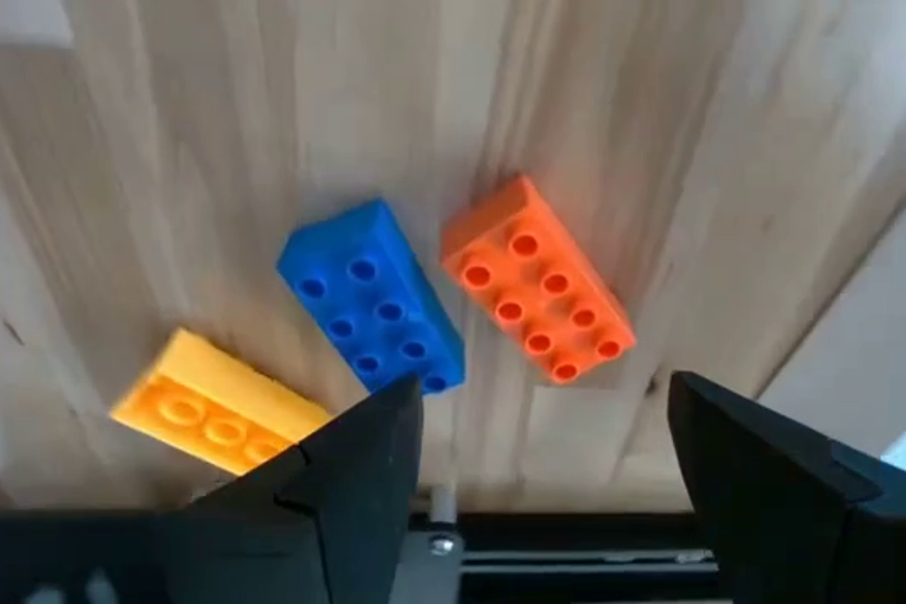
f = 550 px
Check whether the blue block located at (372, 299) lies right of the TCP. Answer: No.
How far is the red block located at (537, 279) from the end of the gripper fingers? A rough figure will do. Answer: 57 mm.
